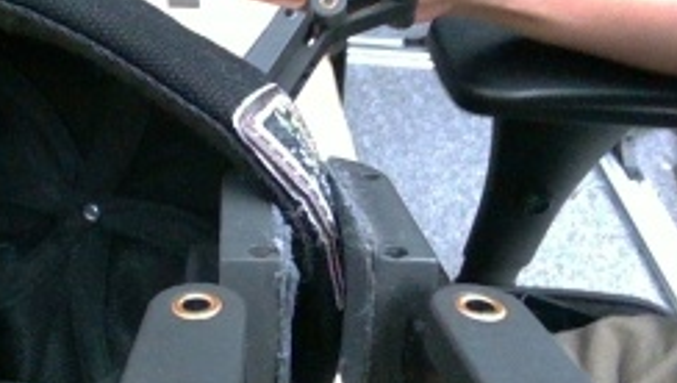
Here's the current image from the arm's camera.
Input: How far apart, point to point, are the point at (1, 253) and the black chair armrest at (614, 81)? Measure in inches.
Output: 13.7 in
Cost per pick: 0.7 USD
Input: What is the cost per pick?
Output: 0.7 USD
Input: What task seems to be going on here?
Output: Picking up or moving a black cap
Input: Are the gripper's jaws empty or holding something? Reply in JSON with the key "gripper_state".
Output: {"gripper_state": "holding something"}
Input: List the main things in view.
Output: Black cap, gripper jaws, black armrest, part of a person's arm, grey floor
